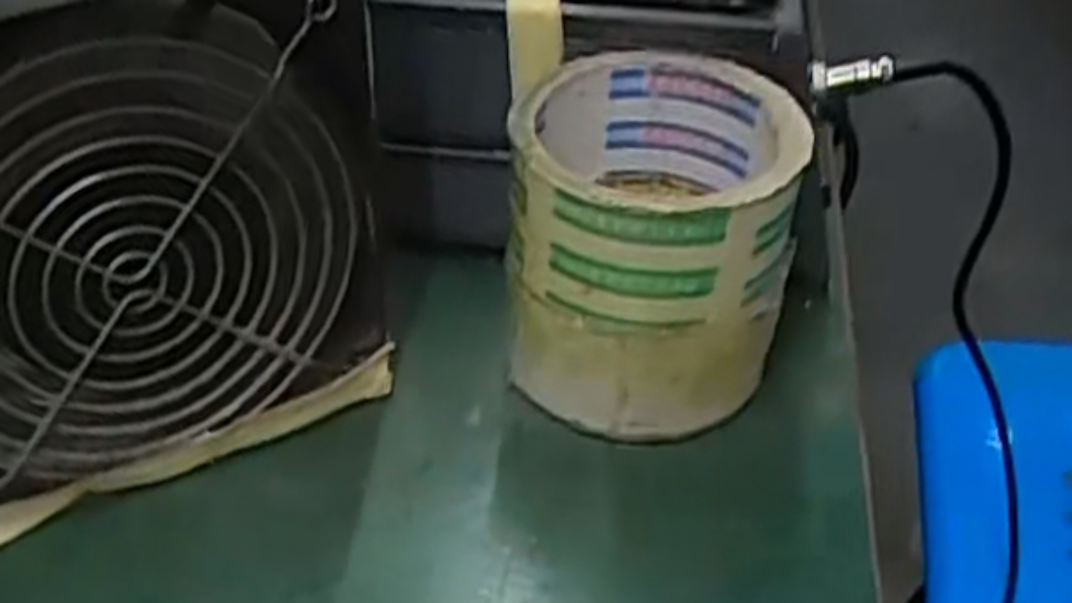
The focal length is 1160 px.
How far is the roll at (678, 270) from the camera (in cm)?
37.3
